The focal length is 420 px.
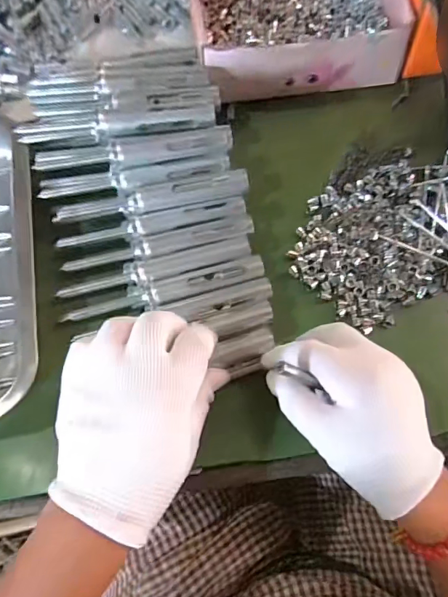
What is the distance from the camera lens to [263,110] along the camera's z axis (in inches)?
16.13

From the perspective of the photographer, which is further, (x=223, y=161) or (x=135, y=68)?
(x=135, y=68)

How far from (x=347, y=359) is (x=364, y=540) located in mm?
245

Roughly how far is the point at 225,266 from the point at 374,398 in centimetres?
14.7

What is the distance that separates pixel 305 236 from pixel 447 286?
12.1cm

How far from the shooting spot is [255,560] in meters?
0.38

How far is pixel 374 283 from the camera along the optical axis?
321mm

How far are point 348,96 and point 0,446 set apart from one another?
0.43 meters

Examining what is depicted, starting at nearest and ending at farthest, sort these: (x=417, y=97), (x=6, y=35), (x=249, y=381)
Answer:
(x=249, y=381) < (x=417, y=97) < (x=6, y=35)

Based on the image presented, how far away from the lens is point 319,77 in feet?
1.26

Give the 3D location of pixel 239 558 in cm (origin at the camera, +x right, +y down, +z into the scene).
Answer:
(1.5, 25.3, 37.8)

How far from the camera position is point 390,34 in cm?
35.0

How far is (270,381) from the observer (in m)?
0.27

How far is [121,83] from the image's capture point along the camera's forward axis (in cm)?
37.6

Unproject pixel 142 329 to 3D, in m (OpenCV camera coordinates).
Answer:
(-0.046, 0.020, 0.250)

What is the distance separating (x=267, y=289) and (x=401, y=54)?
0.24 m

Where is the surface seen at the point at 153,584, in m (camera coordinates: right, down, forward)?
(-0.065, 0.268, 0.370)

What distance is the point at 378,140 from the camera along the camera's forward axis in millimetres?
375

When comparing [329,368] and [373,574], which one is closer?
[329,368]

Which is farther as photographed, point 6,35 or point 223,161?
point 6,35

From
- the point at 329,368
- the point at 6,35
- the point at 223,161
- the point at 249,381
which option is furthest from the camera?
the point at 6,35

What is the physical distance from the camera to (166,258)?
1.074ft

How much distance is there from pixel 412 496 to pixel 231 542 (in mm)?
234
